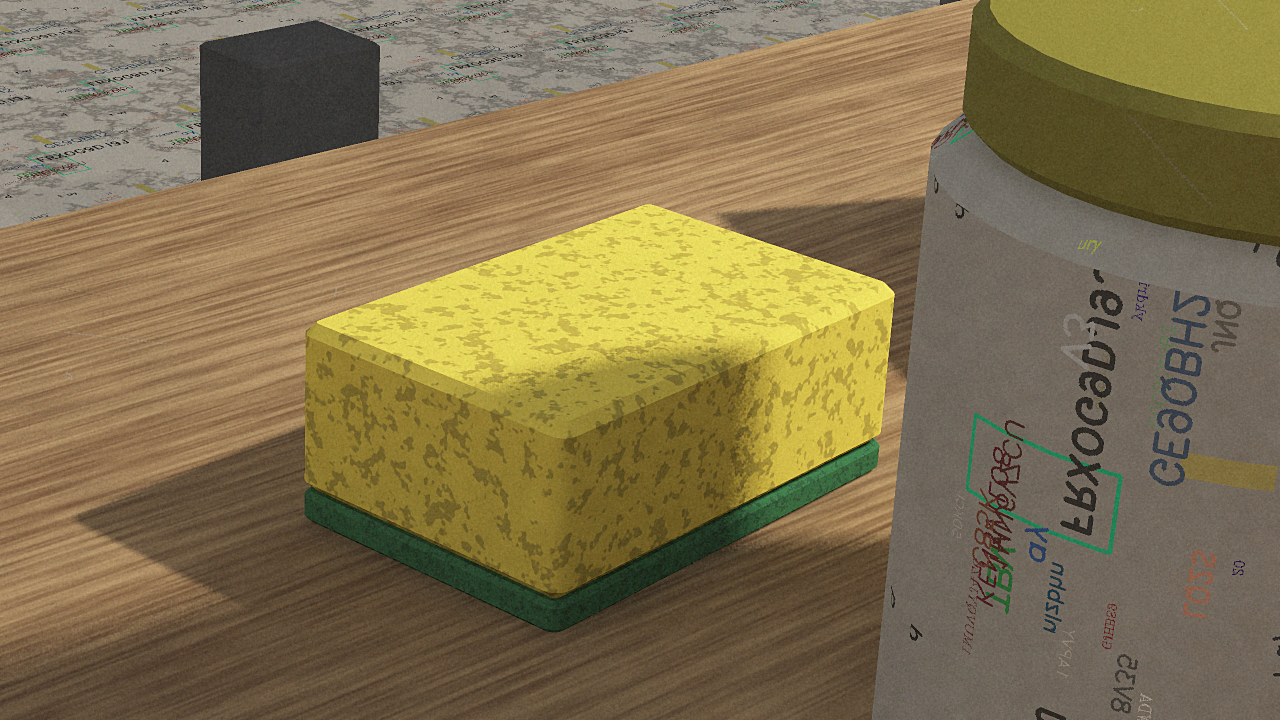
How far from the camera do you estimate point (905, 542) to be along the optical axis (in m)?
0.335

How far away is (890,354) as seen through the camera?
56.0 centimetres

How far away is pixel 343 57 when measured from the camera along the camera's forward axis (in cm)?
259.8

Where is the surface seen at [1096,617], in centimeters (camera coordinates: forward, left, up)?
(30.7, -5.3, -3.0)

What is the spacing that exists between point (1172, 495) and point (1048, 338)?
0.074 feet

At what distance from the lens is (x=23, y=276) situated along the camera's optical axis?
0.574 m

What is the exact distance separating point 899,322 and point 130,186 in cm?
287.2

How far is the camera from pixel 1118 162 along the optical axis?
0.292 m

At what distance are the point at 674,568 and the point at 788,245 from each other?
0.565 ft

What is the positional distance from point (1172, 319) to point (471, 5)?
3.985m

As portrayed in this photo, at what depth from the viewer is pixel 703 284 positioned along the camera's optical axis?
48.6cm

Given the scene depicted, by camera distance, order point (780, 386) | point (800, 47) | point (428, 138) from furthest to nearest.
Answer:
point (800, 47)
point (428, 138)
point (780, 386)

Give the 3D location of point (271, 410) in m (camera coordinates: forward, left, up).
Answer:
(0.517, 0.073, -0.010)

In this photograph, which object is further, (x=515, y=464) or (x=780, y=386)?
(x=780, y=386)

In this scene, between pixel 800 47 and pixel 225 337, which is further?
pixel 800 47

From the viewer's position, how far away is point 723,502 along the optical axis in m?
0.467

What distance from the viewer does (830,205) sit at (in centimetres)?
64.6
